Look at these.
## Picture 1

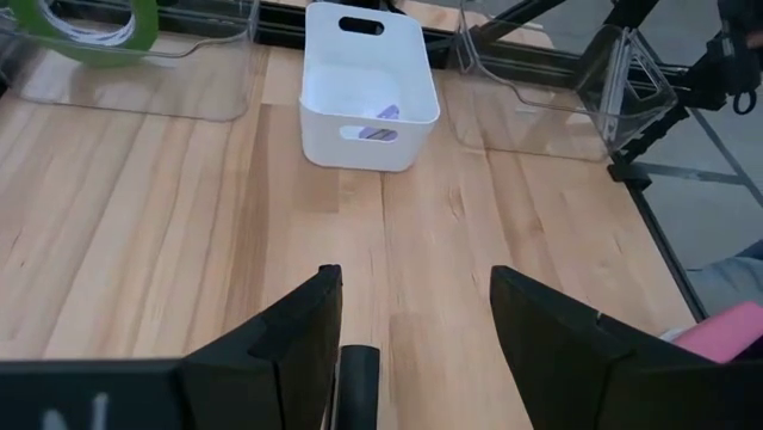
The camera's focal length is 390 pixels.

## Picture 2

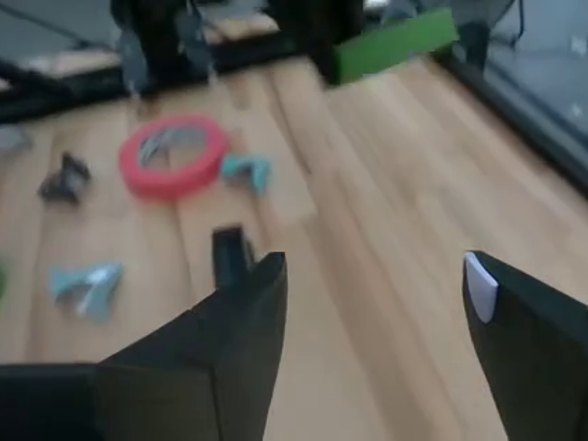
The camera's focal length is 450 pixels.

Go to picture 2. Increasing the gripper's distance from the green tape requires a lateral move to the left.
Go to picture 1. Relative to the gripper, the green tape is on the left.
